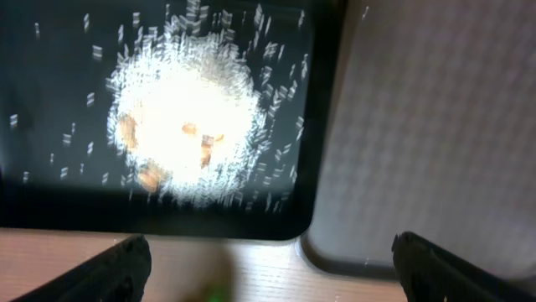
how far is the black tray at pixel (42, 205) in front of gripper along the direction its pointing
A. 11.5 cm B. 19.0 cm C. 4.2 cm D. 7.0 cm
A.
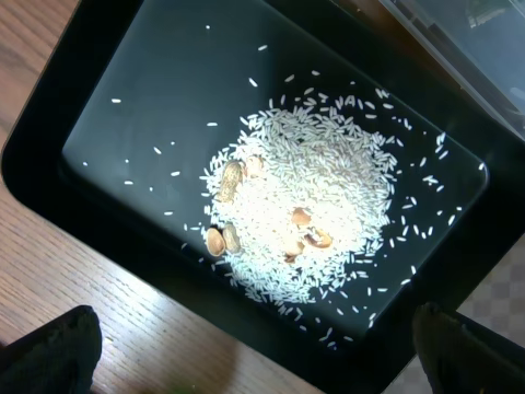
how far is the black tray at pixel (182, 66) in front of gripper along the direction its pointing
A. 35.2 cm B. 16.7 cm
B.
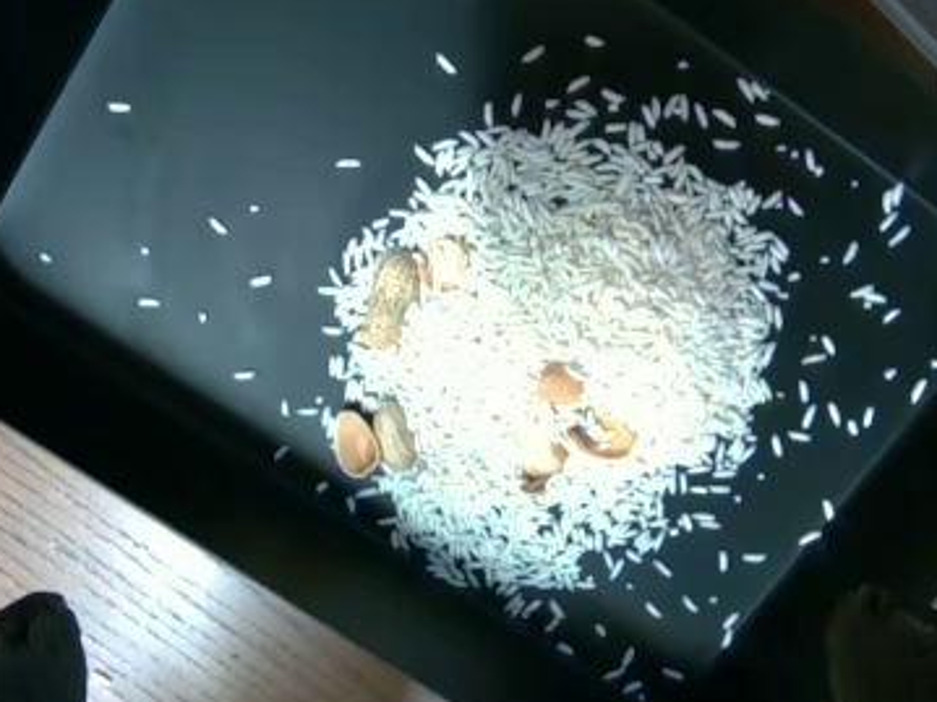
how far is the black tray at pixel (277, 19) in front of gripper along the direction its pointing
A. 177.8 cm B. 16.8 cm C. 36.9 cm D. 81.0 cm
B.
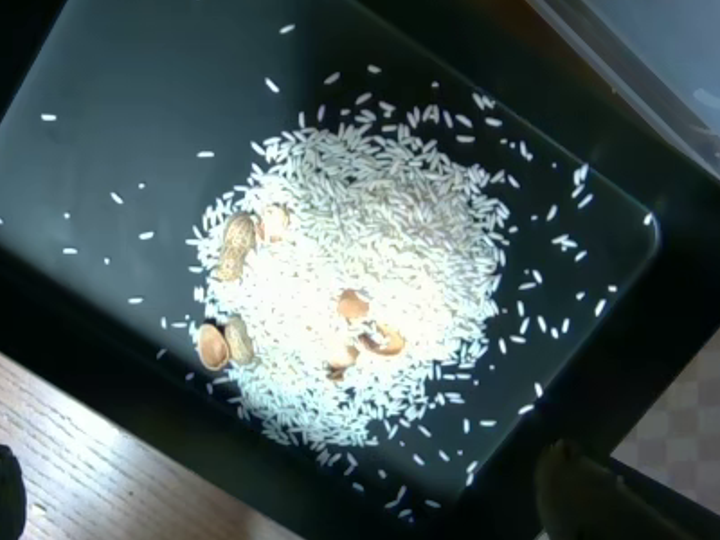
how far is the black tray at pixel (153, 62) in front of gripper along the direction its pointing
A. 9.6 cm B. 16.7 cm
B.
